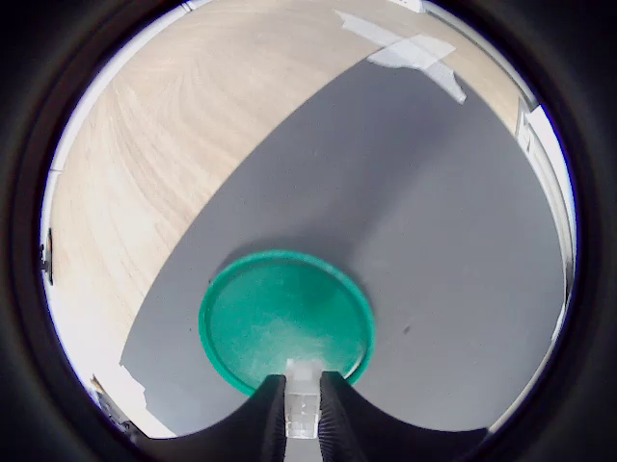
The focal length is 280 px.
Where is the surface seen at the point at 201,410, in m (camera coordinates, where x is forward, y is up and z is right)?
(0.128, -0.120, -0.076)

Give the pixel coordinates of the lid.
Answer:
(286, 320)

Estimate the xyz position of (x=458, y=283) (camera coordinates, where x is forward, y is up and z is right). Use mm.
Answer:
(120, -23, 77)

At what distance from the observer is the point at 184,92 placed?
0.436ft

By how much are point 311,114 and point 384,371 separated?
13.9cm

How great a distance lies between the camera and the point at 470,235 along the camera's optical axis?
4.72 inches

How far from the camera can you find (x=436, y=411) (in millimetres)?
118

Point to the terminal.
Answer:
(302, 405)

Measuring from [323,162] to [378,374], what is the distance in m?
0.11

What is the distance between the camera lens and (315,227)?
12.5cm

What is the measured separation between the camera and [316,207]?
4.94 inches

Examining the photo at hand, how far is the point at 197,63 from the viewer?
134 mm

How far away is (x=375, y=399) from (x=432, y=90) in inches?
7.38

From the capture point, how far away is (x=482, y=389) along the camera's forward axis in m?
0.12

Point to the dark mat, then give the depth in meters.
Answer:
(453, 240), 0.121 meters

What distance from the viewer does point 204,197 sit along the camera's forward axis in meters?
0.13

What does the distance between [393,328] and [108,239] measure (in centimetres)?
19.2
